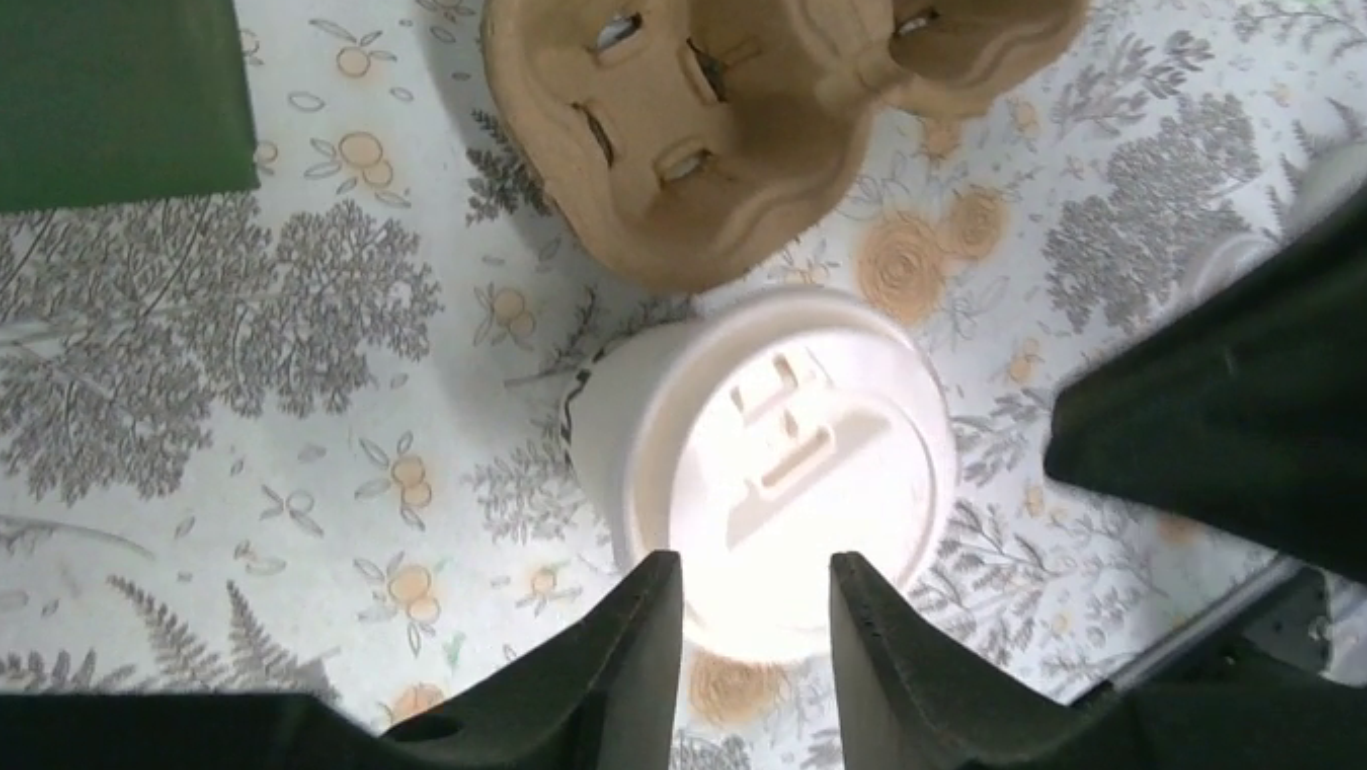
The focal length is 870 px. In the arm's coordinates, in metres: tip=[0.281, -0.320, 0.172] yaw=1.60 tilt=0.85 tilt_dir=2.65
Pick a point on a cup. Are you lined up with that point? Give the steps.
Cup: pixel (752, 428)
Spot straight below the gripper: (672, 511)
Offset right in the image ≈ 0.018 m
Offset up in the image ≈ 0.015 m
Image right, in the arm's axes = (cos(yaw), sin(yaw)) = (cos(1.60), sin(1.60)) = (-0.029, 1.000)
Image up, in the arm's axes = (-sin(yaw), cos(yaw)) = (-1.000, -0.029)
Move = offset right · image right + offset up · image up = 0.018 · (-0.029, 1.000) + 0.015 · (-1.000, -0.029) = (-0.016, 0.018) m
New position = tip + move = (0.281, -0.320) + (-0.016, 0.018) = (0.265, -0.302) m
Length of the move = √((-0.016)² + 0.018²) = 0.024 m
Lined up (within 0.02 m)? 0.024 ≥ 0.02, so no
